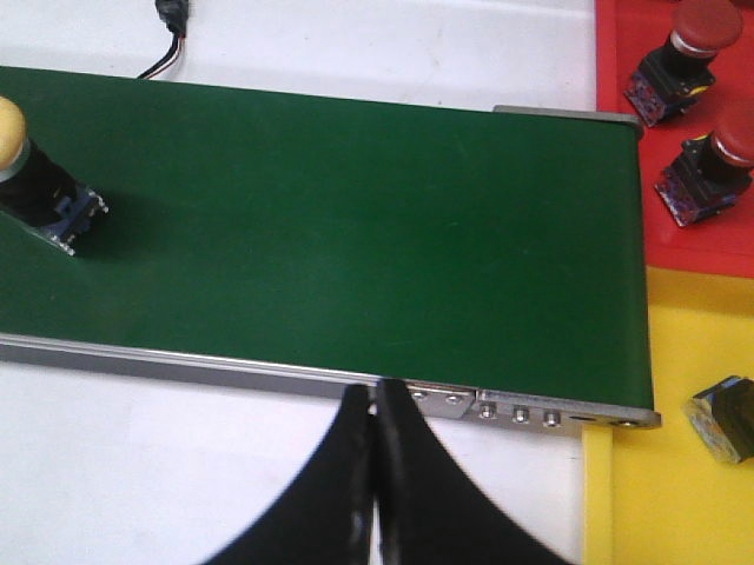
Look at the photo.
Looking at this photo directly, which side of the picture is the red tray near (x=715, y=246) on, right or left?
Right.
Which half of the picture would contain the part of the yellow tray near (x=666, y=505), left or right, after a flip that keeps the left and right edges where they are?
Right.
